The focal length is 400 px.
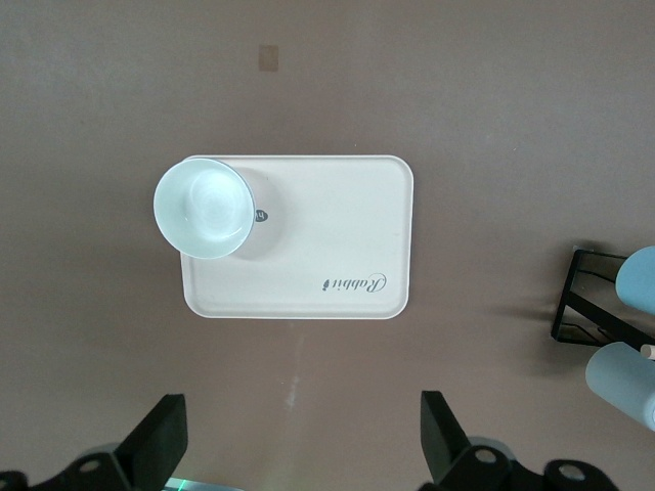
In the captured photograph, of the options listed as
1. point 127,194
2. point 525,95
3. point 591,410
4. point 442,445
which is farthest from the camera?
point 591,410

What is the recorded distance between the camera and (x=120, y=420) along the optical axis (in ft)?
1.959

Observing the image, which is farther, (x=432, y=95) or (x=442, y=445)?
(x=432, y=95)

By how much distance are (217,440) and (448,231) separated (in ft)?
1.518

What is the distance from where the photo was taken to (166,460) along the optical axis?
131 mm

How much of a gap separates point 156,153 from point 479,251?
1.442 ft

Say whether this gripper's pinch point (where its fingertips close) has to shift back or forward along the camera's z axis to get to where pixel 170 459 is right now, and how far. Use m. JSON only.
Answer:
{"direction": "back", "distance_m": 0.029}

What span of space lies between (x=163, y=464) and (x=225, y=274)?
0.421m

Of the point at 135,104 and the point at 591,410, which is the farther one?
the point at 591,410

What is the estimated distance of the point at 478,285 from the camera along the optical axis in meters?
0.539

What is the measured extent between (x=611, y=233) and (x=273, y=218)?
1.461 feet

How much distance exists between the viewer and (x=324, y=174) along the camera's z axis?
0.505m

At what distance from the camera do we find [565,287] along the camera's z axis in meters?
0.535

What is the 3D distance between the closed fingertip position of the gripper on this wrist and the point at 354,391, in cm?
44.2

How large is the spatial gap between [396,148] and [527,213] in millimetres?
192

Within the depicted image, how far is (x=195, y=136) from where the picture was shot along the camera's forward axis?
498 mm

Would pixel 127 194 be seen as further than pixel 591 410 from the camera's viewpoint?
No

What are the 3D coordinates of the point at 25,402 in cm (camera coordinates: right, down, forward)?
(-46.0, 22.9, 59.2)

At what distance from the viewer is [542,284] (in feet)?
1.761

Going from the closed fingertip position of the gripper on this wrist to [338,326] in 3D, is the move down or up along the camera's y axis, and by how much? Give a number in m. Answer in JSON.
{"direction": "down", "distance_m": 0.045}

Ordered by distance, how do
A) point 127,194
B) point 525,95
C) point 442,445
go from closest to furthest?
1. point 442,445
2. point 525,95
3. point 127,194

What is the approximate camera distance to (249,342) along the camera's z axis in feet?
1.848

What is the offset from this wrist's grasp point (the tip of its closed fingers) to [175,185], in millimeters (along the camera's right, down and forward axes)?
(-175, -139, 309)

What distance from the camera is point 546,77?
0.474 m

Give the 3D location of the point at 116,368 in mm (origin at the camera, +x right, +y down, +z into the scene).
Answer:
(-314, 174, 576)

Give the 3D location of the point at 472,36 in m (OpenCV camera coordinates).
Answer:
(0.167, -0.253, 0.465)

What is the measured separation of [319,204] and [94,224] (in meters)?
0.303
